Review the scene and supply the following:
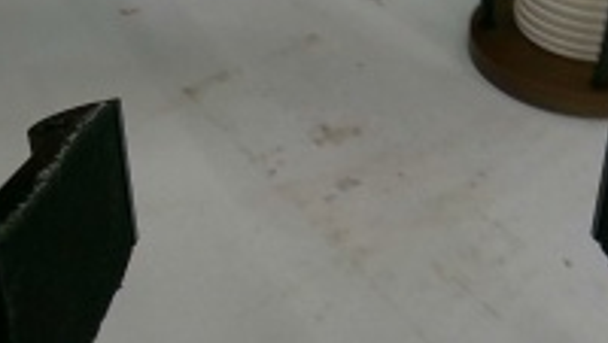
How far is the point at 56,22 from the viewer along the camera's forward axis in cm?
37.1

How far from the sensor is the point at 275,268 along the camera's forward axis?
0.23 metres

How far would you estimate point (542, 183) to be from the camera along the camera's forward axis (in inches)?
9.61

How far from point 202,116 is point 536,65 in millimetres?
146

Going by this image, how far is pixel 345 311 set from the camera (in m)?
0.21

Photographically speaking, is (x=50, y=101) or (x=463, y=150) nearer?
(x=463, y=150)

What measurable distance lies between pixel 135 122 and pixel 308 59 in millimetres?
87

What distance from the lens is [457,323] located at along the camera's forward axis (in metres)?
0.20

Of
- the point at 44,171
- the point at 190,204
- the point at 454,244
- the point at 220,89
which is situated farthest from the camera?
the point at 220,89

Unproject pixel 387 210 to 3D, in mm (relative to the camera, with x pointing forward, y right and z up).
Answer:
(241, 31, -14)

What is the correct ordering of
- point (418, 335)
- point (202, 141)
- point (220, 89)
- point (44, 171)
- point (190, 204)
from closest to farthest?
point (44, 171) < point (418, 335) < point (190, 204) < point (202, 141) < point (220, 89)

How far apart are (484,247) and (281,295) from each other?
0.07 m

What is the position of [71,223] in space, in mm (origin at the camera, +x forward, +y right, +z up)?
(88, -31, -7)

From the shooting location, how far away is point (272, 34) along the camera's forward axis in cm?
33.9

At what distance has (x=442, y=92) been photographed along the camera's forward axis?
0.29 m

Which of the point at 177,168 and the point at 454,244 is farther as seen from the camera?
the point at 177,168

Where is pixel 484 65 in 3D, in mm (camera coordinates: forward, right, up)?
(291, 80, 47)

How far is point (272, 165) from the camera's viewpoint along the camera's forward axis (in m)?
0.27

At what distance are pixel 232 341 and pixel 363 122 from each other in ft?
0.38

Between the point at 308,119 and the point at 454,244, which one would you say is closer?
the point at 454,244

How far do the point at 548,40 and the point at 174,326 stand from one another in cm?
19.4

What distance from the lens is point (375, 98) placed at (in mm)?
292
